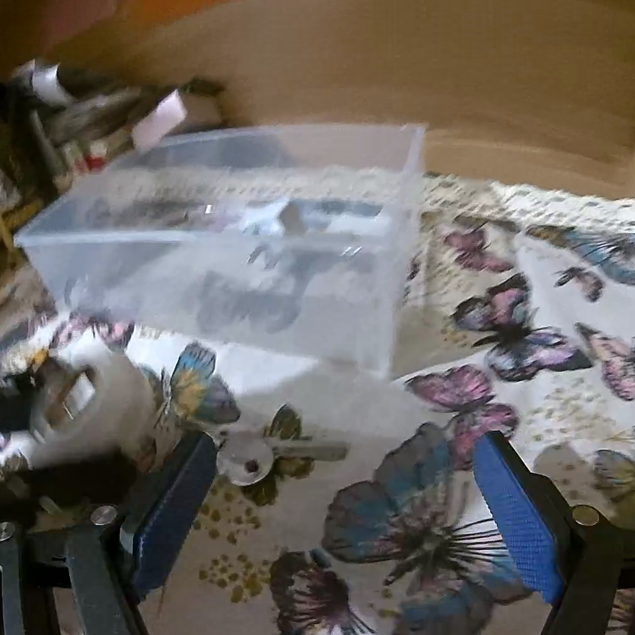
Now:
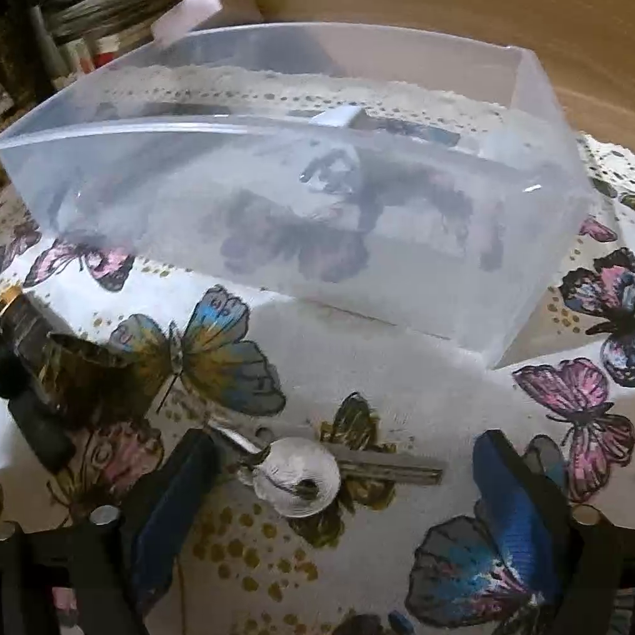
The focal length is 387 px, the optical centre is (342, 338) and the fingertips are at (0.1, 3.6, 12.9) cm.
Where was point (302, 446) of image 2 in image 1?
[249, 440]
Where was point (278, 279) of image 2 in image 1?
[236, 334]
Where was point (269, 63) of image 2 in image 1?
[229, 160]
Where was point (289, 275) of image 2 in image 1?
[243, 331]
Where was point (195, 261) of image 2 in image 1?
[177, 326]
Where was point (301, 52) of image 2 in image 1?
[253, 149]
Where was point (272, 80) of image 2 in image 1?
[232, 176]
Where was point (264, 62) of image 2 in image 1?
[224, 160]
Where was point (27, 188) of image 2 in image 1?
[46, 274]
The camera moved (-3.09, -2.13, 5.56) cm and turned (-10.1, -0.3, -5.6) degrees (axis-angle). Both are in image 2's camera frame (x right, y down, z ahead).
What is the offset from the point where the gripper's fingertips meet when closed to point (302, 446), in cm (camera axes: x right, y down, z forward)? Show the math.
Same point in image 1: (249, 440)
Lens distortion: small
Without the rotation = (249, 440) rotated by (10.1, 0.3, 5.6) degrees = (248, 361)
Parallax in y = 361 - 446 = -85 px
Pixels from centre = 361 - 338 = 23 px
Depth = (focal length * move down - pixels from centre * move ahead) / parallax = (387 * (-2.13) - 23 * 5.56) / (-85) = (-824.31 - 127.88) / (-85) = -952.19 / (-85) = 11.2 cm
Right of the camera = (x - centre x) * depth / focal length = (302 - 342) * 11.2 / 387 = -1.2 cm
Down from the camera = (y - centre y) * depth / focal length = (446 - 338) * 11.2 / 387 = 3.1 cm
From the fingertips = (right, down, depth) - fingertips = (-1.2, 3.1, 11.2) - (0.1, 3.6, 12.9) = (-1.3, -0.5, -1.7) cm
Between the fingers? yes
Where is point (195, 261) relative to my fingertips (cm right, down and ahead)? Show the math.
Same point in image 1: (177, 326)
Lens distortion: too large to triangulate
Depth ~ 14.9 cm
Right of the camera ~ -6.1 cm
Down from the camera ~ -3.2 cm
From the fingertips = (right, down, depth) - fingertips = (-6.1, -3.2, 14.9) - (0.1, 3.6, 12.9) = (-6.2, -6.8, 2.0) cm
Between the fingers? no
